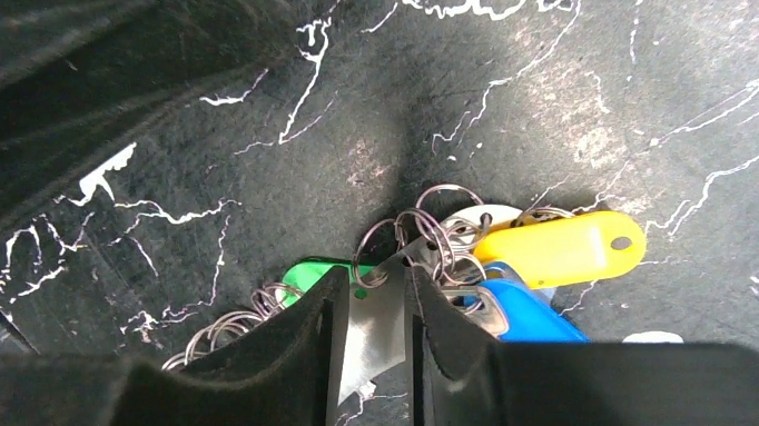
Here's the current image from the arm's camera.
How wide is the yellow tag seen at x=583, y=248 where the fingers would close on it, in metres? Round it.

0.02 metres

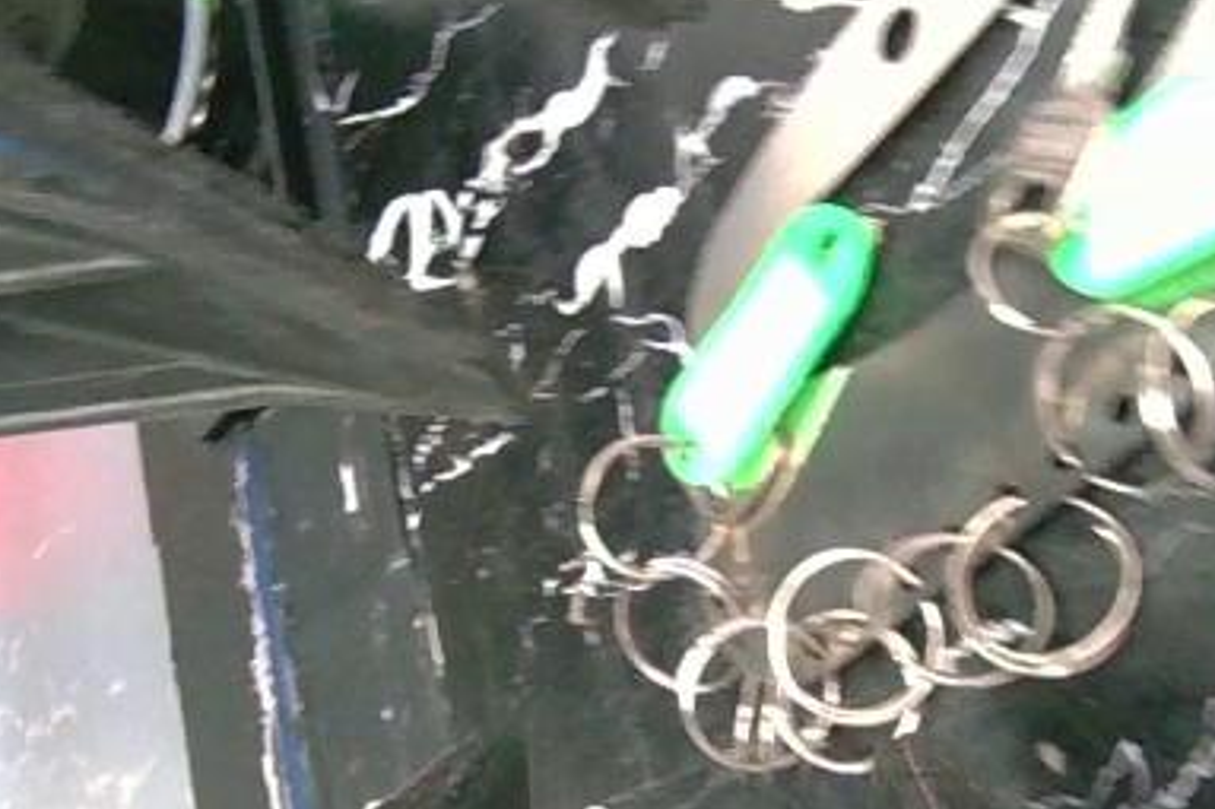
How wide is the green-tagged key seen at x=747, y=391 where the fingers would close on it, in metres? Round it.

0.02 metres

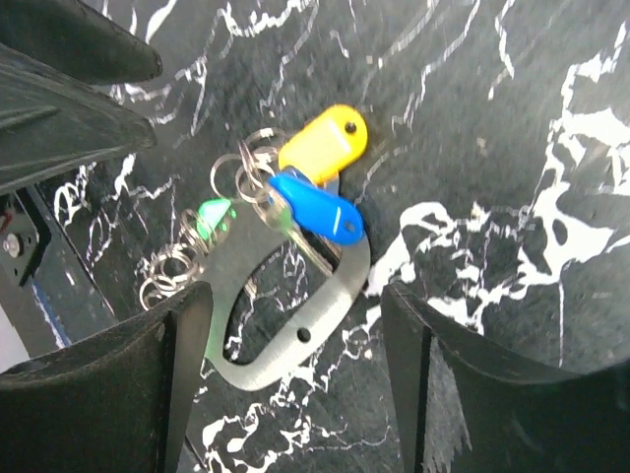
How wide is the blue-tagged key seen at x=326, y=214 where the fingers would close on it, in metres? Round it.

0.02 metres

